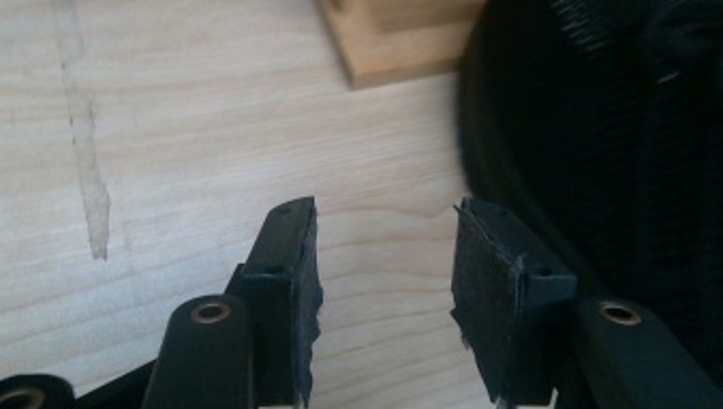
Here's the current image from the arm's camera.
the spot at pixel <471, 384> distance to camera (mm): 152
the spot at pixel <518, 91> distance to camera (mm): 184
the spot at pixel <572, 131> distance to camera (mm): 166
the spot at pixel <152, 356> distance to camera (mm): 142
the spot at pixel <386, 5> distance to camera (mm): 229
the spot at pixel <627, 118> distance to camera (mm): 153
